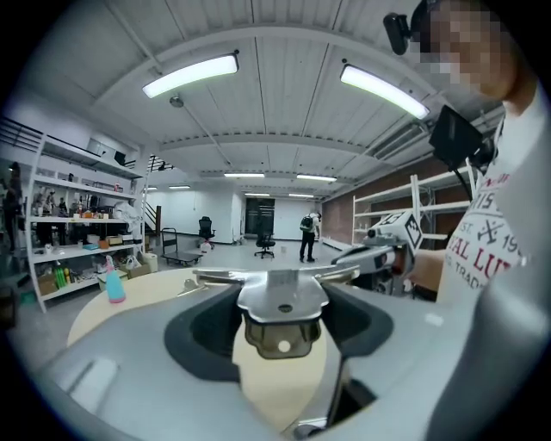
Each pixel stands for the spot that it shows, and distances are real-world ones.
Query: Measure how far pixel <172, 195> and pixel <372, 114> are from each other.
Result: approximately 7.25 m
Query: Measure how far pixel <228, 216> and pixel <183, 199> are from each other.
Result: approximately 2.29 m
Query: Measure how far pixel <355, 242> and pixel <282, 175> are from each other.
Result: approximately 3.29 m
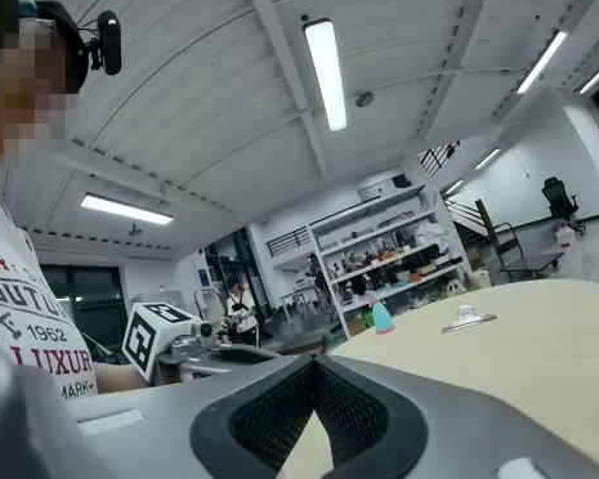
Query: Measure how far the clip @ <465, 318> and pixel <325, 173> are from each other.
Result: approximately 3.07 m
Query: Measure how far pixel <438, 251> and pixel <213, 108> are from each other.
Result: approximately 3.28 m
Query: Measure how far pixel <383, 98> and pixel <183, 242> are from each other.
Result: approximately 4.58 m
